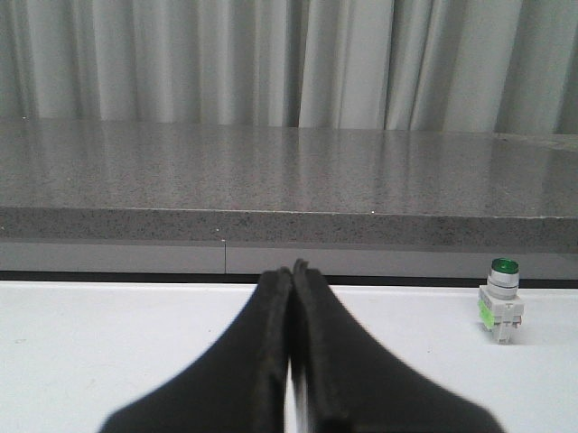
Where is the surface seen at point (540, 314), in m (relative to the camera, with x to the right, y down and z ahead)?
(0.277, 0.130, 0.493)

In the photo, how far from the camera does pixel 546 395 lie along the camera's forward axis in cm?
37.4

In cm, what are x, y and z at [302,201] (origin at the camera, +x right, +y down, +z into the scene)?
(1.7, 0.6, 55.6)

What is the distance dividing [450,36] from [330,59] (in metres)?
0.294

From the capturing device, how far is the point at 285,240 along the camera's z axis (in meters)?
0.527

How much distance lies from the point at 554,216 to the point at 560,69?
0.762 metres

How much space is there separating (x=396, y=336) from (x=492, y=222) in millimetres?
183

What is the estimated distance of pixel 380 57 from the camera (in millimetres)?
1064

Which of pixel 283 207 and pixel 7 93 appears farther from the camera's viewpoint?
pixel 7 93

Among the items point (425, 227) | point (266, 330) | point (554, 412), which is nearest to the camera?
point (266, 330)

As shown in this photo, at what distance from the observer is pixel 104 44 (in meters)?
1.056

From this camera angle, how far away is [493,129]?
1145 millimetres

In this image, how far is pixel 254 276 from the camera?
55.3 centimetres

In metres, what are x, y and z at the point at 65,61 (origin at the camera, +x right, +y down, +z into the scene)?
(-0.550, -0.330, 1.095)

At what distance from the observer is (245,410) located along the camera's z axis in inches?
2.36

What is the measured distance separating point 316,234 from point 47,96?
914 millimetres

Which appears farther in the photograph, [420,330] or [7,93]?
[7,93]

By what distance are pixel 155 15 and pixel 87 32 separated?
172 millimetres

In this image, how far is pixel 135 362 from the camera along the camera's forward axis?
1.329ft

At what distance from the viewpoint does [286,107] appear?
1117mm

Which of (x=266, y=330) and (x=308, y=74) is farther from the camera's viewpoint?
(x=308, y=74)

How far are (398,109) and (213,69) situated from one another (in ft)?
1.545

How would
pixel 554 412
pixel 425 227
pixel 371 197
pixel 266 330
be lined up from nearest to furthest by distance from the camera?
pixel 266 330 < pixel 554 412 < pixel 425 227 < pixel 371 197
